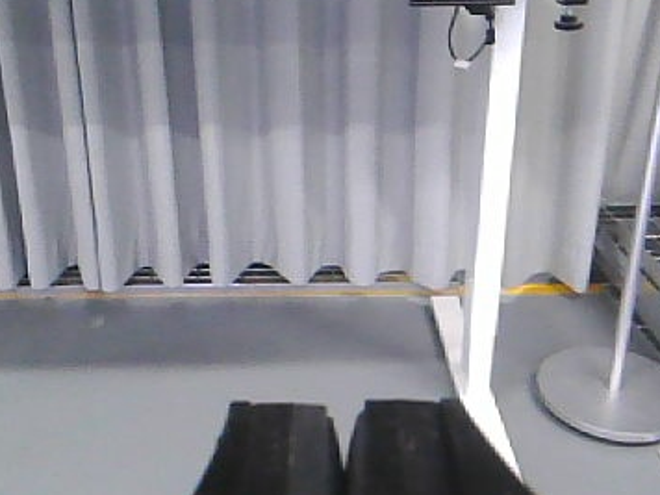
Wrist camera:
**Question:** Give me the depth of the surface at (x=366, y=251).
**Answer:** 2.05 m

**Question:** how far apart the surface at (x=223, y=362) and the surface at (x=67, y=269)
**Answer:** 0.48 m

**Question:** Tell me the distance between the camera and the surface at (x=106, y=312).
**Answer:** 2.02 m

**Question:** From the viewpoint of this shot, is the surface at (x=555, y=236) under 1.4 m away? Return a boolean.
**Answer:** false

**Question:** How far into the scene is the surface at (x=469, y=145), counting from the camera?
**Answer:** 1.97 m

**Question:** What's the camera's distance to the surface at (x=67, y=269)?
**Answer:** 2.09 m

